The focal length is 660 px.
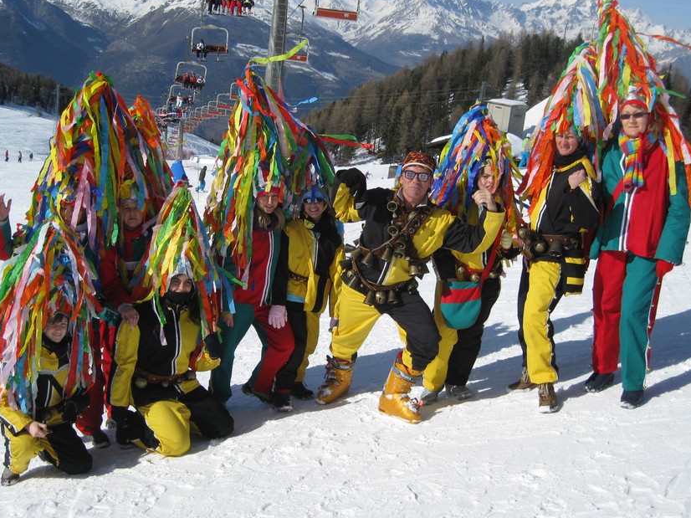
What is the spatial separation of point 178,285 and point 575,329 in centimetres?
404

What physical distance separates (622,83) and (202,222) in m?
3.00

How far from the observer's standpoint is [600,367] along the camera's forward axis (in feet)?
15.4

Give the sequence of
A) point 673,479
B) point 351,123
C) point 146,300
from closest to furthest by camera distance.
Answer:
point 673,479, point 146,300, point 351,123

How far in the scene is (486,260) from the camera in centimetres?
457

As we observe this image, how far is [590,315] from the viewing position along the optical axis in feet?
23.0

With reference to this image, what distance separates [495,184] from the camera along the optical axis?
437 centimetres

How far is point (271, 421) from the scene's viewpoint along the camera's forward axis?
15.0ft

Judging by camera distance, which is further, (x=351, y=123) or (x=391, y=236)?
(x=351, y=123)

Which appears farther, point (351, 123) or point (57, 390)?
point (351, 123)

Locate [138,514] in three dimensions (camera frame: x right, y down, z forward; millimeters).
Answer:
(-1074, 1322, 3452)

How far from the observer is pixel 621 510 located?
3212mm

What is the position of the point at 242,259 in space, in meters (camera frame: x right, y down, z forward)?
(-0.71, 0.01, 4.51)

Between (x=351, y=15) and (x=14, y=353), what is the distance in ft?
45.9

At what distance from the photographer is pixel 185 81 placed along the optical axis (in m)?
24.8

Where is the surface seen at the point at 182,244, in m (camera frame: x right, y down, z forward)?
(-1.03, -0.09, 4.15)

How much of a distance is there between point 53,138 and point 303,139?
1678 mm

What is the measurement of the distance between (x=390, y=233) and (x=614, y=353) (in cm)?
181

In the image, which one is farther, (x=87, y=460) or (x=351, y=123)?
(x=351, y=123)

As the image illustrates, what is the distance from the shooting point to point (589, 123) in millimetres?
4500

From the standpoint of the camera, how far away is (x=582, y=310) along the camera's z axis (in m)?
7.19

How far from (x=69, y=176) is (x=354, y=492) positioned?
2.66 m

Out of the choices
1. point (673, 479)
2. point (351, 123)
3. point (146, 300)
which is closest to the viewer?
point (673, 479)
